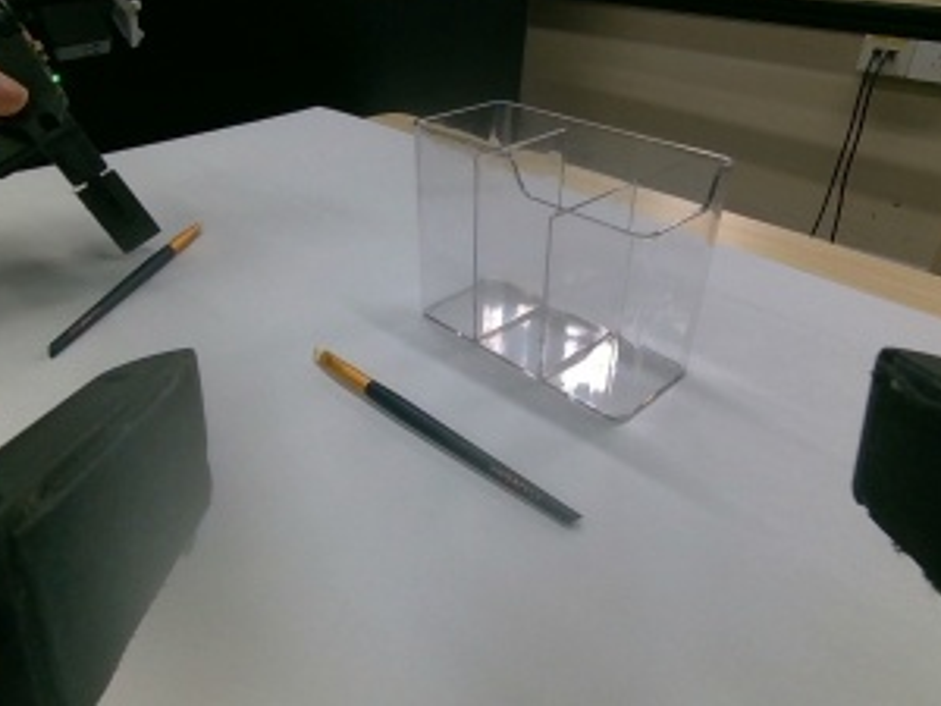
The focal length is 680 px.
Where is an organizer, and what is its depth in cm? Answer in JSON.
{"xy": [591, 321], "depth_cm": 26.9}
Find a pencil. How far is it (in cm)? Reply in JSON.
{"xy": [349, 374], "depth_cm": 30.2}
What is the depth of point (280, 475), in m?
0.258
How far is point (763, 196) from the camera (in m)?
1.481
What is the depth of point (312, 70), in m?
1.051
